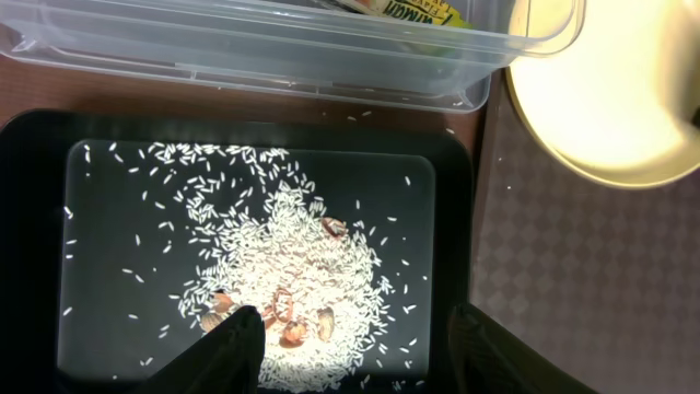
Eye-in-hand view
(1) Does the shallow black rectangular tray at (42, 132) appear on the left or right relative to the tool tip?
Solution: left
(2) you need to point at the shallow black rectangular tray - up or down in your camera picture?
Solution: up
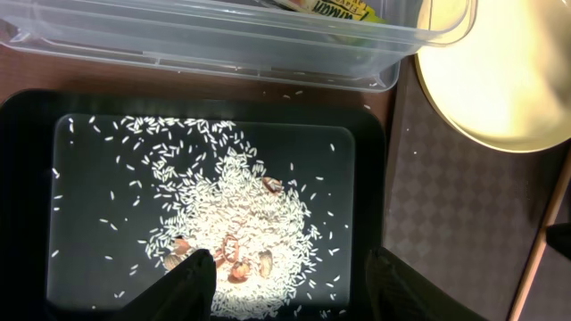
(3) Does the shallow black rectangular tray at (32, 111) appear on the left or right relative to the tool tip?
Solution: left
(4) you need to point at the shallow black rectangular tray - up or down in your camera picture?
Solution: up
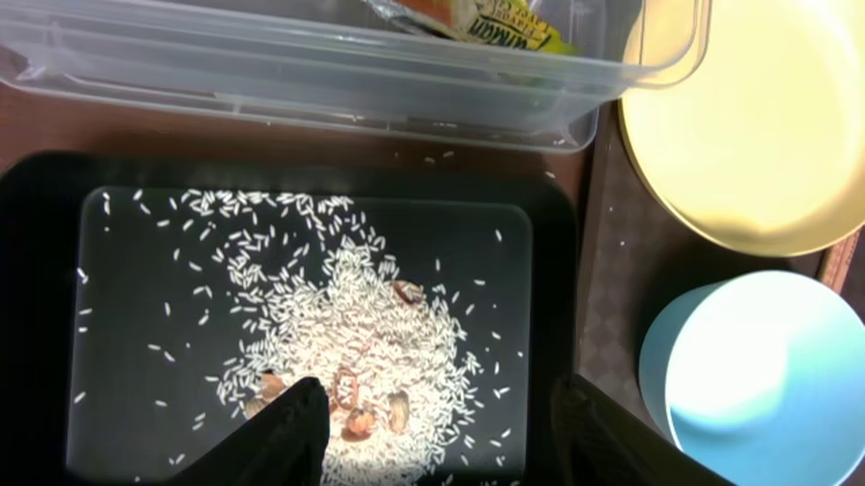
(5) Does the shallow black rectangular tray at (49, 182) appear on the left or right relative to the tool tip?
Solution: left
